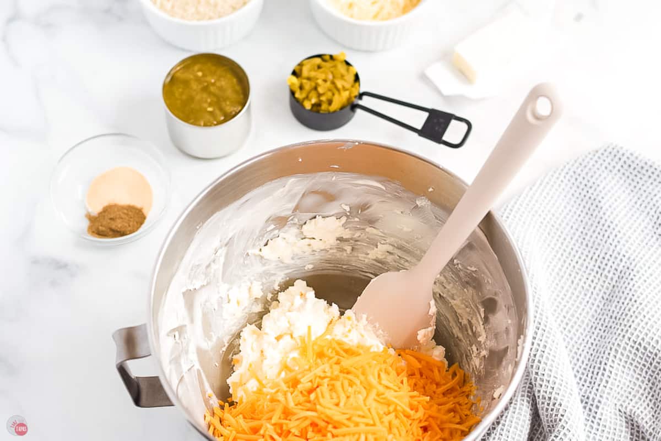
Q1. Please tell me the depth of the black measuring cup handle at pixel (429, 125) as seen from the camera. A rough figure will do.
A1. roughly 81 centimetres

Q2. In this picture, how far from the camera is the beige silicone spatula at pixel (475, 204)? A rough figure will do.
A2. roughly 64 centimetres

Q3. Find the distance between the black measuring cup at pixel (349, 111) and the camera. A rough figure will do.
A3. roughly 82 centimetres

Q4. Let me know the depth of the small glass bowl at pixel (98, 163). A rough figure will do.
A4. roughly 84 centimetres

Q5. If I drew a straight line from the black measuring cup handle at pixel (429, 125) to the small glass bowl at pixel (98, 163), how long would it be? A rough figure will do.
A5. roughly 27 centimetres

